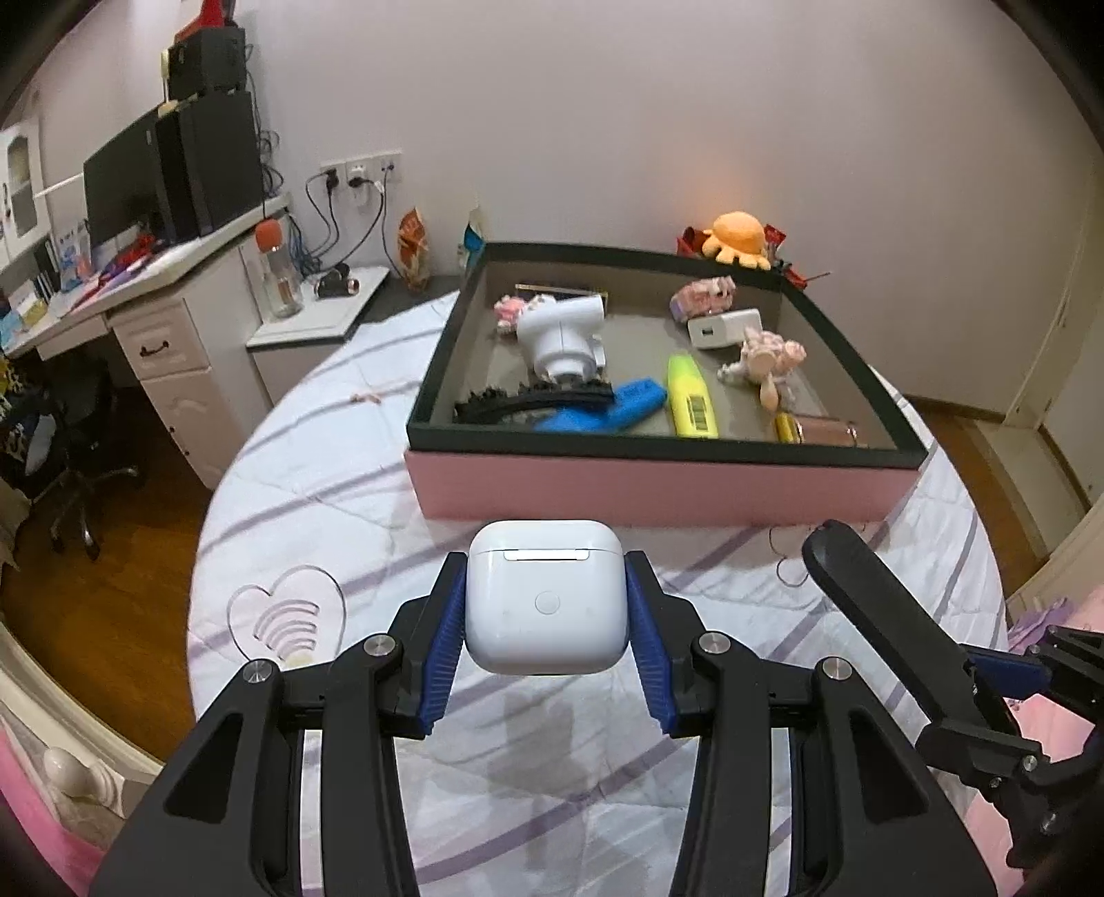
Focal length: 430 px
> Identify whichever of the small white earbud case at pixel x=546, y=584 and the box at pixel x=642, y=475 lies farther from the camera.
The box is further.
> Do you know how wide the small white earbud case at pixel x=546, y=584 is?
roughly 40 mm
> How far is the small white earbud case at pixel x=546, y=584 to the box at pixel x=642, y=475?
Roughly 91 mm.
